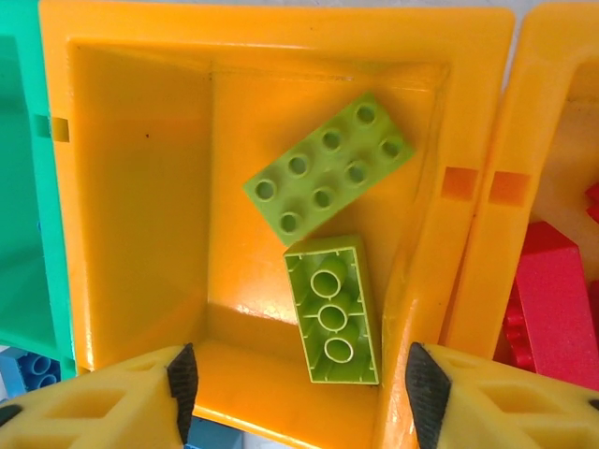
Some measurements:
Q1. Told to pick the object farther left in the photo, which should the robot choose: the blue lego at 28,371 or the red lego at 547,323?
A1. the blue lego

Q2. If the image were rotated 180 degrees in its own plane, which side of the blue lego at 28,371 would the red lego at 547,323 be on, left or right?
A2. left

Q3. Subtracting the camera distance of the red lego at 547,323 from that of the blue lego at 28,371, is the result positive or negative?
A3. positive

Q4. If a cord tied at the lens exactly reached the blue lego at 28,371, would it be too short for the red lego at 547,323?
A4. no

